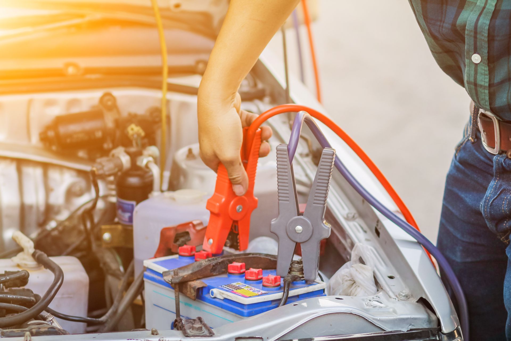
how long is the red jumper cable clamp at x=233, y=204 actually, not in the image
I need it in cm. Answer: 16.5 cm
What gripper opening do I need for the black canister at x=133, y=187? I need it in cm. Answer: 5.6 cm
How long do you think the car battery is? I need it in cm. Answer: 20.7 cm
If you measured the gray jumper cable clamp at x=303, y=223 with a tape, what would you get along its longest side? I need it in cm. Answer: 15.3 cm
Quick one: is the red jumper cable clamp at x=233, y=204 under 13 cm wide? Return a boolean. Answer: true
Estimate the coolant bottle at x=164, y=218's real width, not how big it looks in the image. I need it in cm. Answer: 12.3 cm
